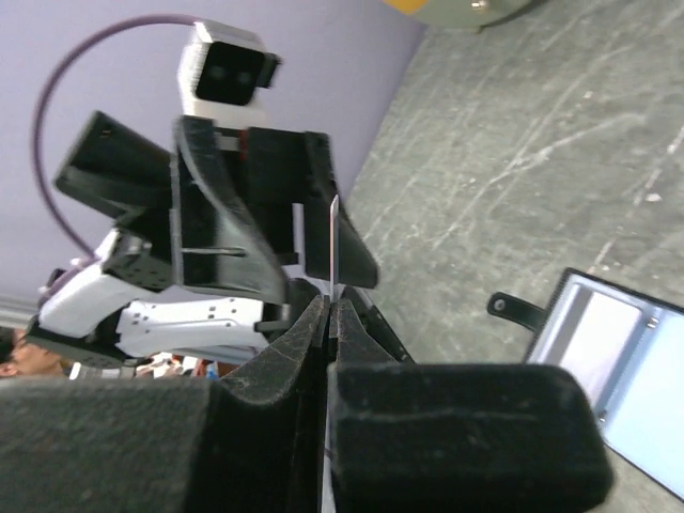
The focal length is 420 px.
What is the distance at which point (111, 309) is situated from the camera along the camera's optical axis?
1.469 feet

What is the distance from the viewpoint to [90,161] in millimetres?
275

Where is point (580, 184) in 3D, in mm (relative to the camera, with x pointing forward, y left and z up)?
(361, -199, 60)

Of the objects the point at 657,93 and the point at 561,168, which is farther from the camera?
the point at 561,168

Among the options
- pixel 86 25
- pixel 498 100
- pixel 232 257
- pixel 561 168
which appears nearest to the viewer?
pixel 232 257

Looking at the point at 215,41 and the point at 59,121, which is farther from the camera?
the point at 59,121

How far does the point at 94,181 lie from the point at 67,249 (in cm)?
51.9

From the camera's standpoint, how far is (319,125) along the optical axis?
0.739 meters

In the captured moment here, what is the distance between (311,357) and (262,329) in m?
0.425

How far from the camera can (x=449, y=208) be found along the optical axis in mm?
513

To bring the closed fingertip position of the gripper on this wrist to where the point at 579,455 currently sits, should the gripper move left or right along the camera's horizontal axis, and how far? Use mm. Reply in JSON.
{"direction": "right", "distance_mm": 19}

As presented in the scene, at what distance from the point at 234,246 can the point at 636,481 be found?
0.288 metres

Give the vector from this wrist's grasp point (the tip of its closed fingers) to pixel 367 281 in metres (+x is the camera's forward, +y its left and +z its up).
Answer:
(0.091, -0.013, 0.001)

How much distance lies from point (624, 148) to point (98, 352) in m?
0.595

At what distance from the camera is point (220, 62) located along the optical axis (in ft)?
0.829

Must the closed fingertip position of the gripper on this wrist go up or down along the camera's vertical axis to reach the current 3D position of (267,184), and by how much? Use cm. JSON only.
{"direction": "up", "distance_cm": 6.2}

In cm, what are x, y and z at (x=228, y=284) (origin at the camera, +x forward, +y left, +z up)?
(23.6, 6.8, -1.8)

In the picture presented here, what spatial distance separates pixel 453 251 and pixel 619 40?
250mm

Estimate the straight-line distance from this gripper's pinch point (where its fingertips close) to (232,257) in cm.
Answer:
10.4

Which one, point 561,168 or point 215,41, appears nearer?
point 215,41

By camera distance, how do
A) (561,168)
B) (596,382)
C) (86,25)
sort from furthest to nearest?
1. (86,25)
2. (561,168)
3. (596,382)

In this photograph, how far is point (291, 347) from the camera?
3.77 inches

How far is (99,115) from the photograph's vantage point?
280 mm

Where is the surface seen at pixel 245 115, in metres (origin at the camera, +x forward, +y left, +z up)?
(0.282, 0.070, 0.092)

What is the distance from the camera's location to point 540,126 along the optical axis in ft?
1.381

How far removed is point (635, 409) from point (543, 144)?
9.90 inches

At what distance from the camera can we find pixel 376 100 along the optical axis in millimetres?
751
